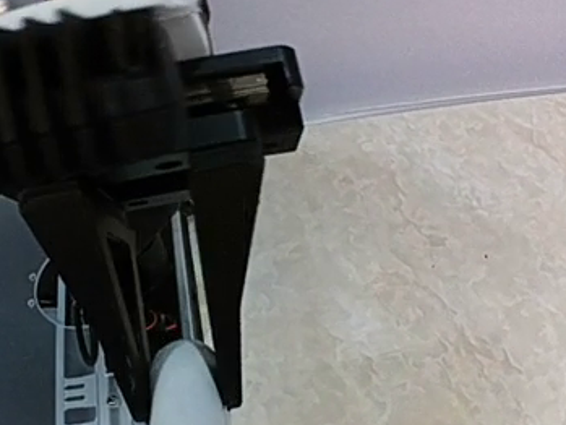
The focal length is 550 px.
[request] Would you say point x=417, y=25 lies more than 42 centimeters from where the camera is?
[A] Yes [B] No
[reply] [A] Yes
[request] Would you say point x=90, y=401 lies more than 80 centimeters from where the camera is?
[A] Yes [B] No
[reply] [B] No
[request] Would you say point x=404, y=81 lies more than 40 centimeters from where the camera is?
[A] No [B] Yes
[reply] [B] Yes
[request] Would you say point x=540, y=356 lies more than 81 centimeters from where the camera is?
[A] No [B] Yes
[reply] [A] No
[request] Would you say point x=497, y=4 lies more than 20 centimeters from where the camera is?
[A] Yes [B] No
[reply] [A] Yes
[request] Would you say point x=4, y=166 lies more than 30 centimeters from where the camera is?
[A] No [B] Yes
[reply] [A] No
